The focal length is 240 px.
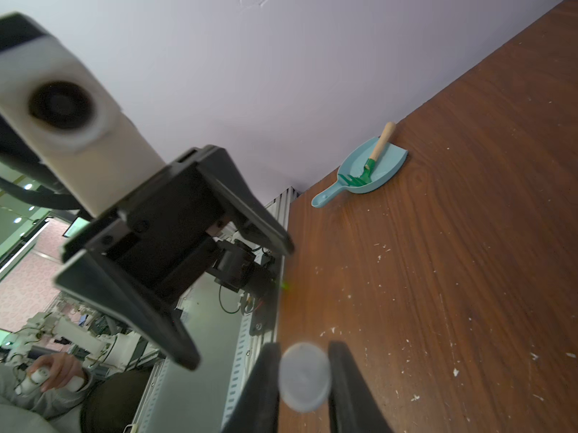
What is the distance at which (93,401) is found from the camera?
80.1 cm

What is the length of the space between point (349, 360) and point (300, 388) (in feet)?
0.062

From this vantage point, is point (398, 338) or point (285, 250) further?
point (398, 338)

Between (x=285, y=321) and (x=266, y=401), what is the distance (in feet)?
1.374

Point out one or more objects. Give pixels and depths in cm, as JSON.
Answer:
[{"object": "wooden-handled green rake", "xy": [371, 161], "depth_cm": 50.6}]

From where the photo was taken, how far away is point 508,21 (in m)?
0.437

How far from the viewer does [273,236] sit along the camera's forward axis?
0.131 meters

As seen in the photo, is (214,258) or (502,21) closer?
(214,258)

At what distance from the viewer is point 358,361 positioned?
32.3 centimetres

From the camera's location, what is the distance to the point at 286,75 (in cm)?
52.9

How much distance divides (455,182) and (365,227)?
154 mm

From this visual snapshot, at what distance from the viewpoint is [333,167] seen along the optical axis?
2.193 ft

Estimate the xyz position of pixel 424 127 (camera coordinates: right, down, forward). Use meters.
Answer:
(0.267, -0.163, 0.472)

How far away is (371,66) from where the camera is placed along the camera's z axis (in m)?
0.505

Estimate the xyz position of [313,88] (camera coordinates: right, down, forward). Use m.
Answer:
(0.055, -0.267, 0.541)

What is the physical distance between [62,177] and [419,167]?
0.463 m

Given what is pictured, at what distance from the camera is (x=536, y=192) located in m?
0.278

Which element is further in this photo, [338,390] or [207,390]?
[207,390]
